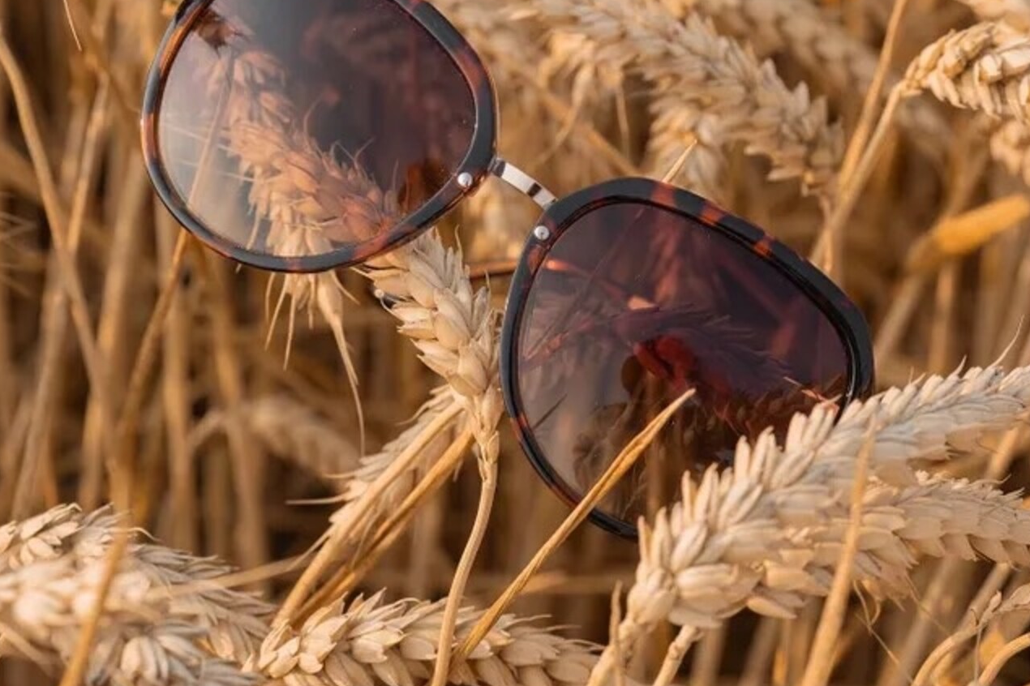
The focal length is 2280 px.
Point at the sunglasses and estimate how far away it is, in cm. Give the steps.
Position in the image: (407, 141)
Endpoints: (173, 21), (791, 415)
Size in the image = √((791 − 173)² + (415 − 21)²) = 733 px
Actual size ≈ 14.3 cm
Distance from the camera = focal length × actual size ÷ size in the image = 2280 × 14.3 ÷ 733 = 44.5 cm
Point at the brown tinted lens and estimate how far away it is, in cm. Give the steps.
Position in the image: (661, 347)
Endpoints: (518, 366), (834, 327)
Size in the image = √((834 − 518)² + (366 − 327)²) = 318 px
Actual size ≈ 6.2 cm
Distance from the camera = focal length × actual size ÷ size in the image = 2280 × 6.2 ÷ 318 = 44.5 cm
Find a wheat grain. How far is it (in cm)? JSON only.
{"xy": [804, 488], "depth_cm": 34.5}
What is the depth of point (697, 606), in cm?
34.1
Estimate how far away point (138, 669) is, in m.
0.34
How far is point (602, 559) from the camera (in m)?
0.57
